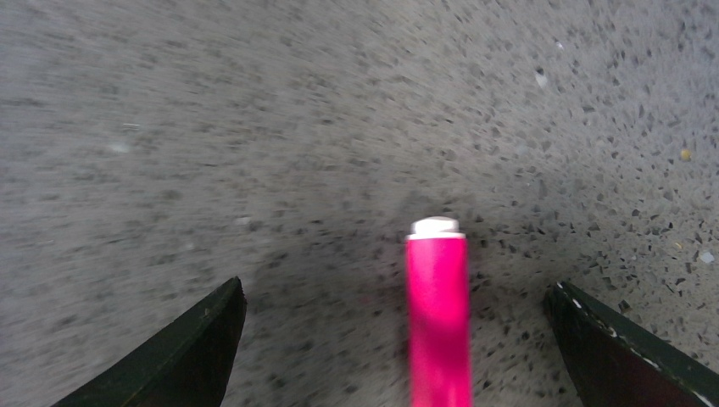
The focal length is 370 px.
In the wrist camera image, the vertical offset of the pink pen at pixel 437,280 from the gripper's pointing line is 0.007 metres up.
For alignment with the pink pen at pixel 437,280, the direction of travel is right.
